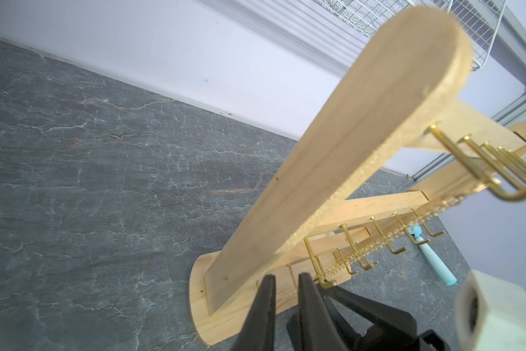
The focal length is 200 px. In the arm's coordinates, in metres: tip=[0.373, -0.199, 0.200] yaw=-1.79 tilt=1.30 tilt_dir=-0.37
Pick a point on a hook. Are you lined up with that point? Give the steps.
Hook: pixel (398, 217)
Going straight down, the gripper lands at: (207, 338)
Error right in the image ≈ 0.134 m
Error up in the image ≈ 0.079 m
Image right, in the arm's axes = (cos(yaw), sin(yaw)) = (cos(-1.79), sin(-1.79)) = (-0.217, -0.976)
Image up, in the arm's axes = (-sin(yaw), cos(yaw)) = (0.976, -0.217)
Move = error right × image right + error up × image up = 0.134 × (-0.217, -0.976) + 0.079 × (0.976, -0.217) = (0.048, -0.148) m
Goal = tip + move = (0.373, -0.199) + (0.048, -0.148) = (0.421, -0.347) m
Length of the move = √(0.048² + (-0.148)²) = 0.156 m
Lined up (within 0.02 m)? 0.156 ≥ 0.02, so no
